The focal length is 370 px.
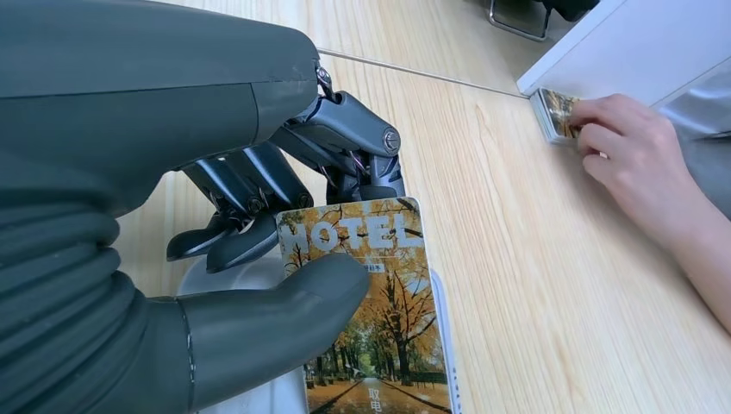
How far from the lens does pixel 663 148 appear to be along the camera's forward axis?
33.8 cm

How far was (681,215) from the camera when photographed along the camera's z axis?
1.126 feet

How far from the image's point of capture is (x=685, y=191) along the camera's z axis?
0.341m

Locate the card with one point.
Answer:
(379, 318)

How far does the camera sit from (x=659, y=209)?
347 millimetres

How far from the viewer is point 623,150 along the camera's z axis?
0.349 metres

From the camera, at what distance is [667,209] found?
345mm

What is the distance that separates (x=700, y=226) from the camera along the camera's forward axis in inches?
13.45

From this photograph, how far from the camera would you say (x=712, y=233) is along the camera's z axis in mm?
341
